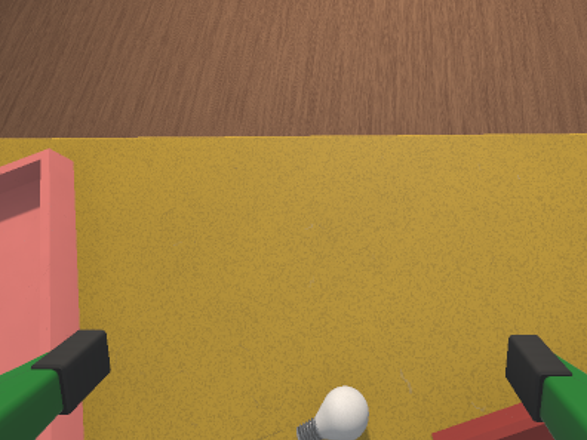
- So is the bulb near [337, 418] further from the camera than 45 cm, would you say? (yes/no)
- No.
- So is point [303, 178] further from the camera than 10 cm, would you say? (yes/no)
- Yes.
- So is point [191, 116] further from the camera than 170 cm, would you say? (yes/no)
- No.
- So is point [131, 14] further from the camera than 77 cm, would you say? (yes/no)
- Yes.
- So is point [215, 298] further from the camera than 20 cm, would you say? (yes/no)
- Yes.
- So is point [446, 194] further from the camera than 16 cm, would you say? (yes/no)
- Yes.
